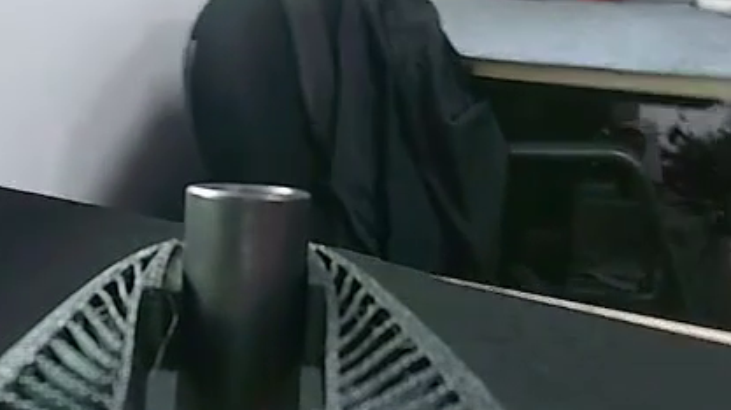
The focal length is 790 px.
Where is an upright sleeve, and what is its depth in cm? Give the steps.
Pixel: (242, 326)
Endpoints: (185, 309), (306, 317)
Span in pixels = sqrt((306 - 185)^2 + (317 - 309)^2) = 121 px
Physical span: about 1.9 cm
Distance from the camera = focal length * physical span / span in pixels = 790 * 1.9 / 121 = 12.4 cm
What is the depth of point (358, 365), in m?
0.105
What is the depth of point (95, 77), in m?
0.749
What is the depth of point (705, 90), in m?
0.853
